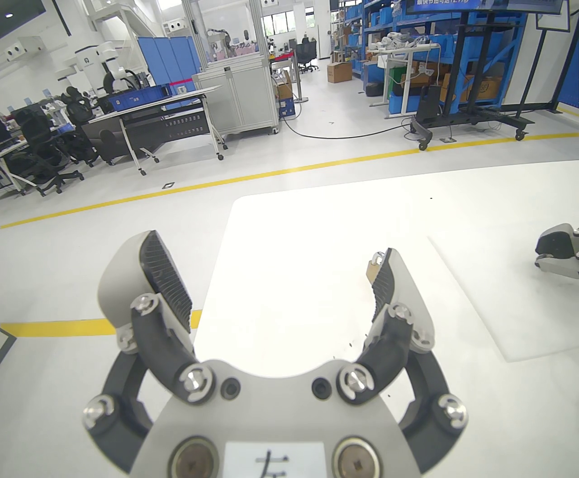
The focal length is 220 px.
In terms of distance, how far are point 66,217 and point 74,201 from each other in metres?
0.438

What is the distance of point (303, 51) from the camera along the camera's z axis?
198.06 inches

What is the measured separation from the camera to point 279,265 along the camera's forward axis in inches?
14.21

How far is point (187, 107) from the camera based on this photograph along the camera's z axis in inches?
92.77

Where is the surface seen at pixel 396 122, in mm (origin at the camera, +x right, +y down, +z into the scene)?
(1306, -1345, 2420)

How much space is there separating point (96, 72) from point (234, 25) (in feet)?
6.324

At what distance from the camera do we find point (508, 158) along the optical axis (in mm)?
1610

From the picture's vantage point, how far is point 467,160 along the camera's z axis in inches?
66.33

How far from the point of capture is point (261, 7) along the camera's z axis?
6.745ft

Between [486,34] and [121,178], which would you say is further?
[121,178]

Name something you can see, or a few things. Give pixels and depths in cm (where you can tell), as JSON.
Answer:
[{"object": "padlock", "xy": [371, 265]}, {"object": "sheet", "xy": [498, 293], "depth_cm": 26.5}]

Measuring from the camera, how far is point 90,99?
9.315 feet

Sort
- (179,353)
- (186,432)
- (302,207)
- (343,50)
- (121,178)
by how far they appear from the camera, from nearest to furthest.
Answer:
(186,432), (179,353), (302,207), (121,178), (343,50)

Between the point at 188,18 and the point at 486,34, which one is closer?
the point at 486,34

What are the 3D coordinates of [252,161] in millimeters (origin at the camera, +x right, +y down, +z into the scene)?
(-325, -854, 2346)

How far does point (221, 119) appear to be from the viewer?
8.978ft

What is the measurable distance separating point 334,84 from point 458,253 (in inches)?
198.63

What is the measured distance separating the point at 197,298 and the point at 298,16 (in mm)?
7035
